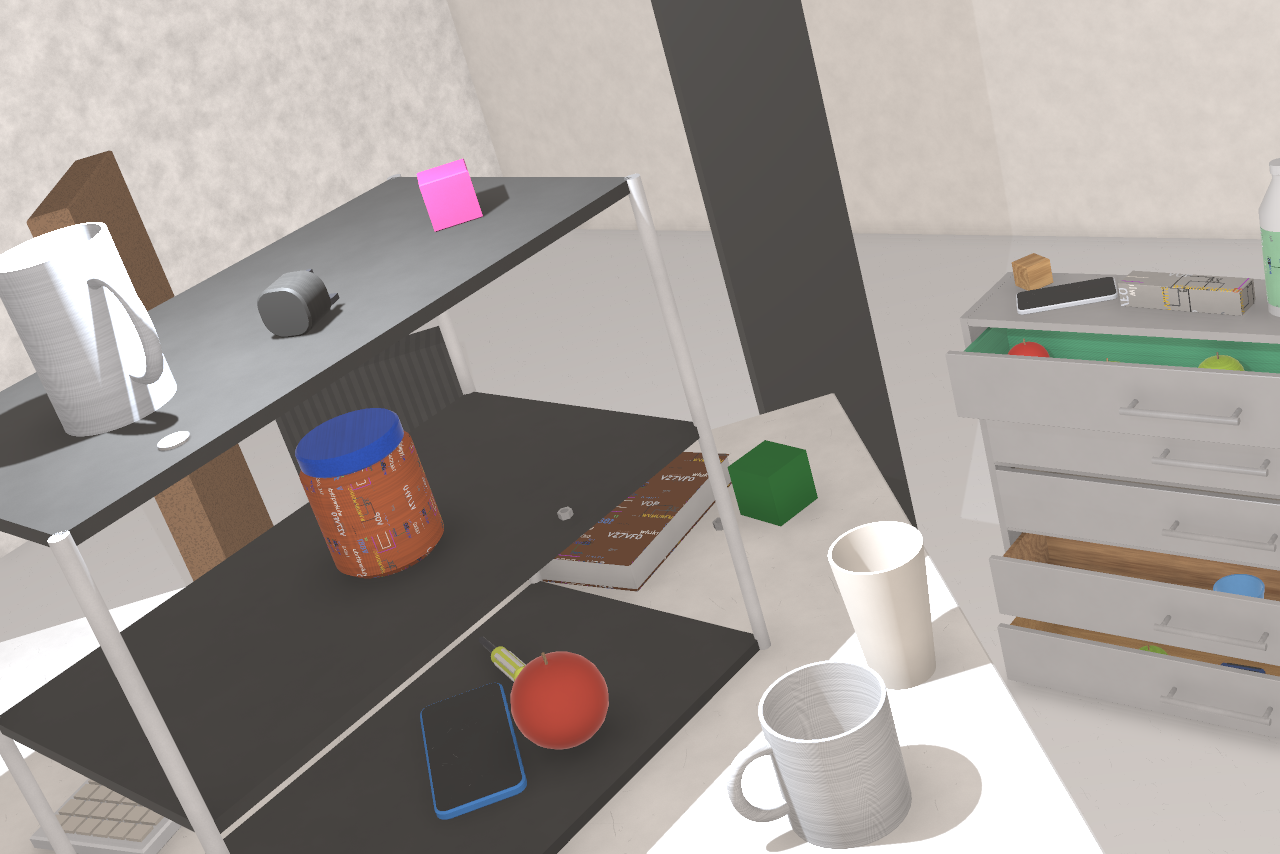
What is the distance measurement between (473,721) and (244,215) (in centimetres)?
374.1

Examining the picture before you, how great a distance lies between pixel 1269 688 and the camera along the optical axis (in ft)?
7.60

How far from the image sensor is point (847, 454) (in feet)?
5.05

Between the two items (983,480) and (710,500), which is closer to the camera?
(710,500)

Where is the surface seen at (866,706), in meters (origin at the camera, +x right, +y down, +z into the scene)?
(0.159, 0.196, 1.094)

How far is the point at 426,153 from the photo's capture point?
5.27m

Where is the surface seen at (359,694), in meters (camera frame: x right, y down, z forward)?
(-0.178, 0.169, 0.989)

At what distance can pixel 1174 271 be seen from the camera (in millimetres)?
3892

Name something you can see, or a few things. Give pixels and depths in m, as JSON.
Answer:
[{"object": "phone", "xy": [471, 751], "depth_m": 1.238}, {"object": "coin", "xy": [173, 440], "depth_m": 0.892}]

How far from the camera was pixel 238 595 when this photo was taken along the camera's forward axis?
3.779ft

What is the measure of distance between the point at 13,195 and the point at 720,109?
8.365 ft

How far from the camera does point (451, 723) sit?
4.198 ft

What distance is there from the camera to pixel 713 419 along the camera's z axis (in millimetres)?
3848

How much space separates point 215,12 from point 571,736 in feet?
12.81

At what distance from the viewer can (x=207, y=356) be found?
1.01m

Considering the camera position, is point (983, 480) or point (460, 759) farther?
point (983, 480)

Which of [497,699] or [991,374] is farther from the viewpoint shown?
[991,374]

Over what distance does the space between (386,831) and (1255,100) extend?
3.25 m
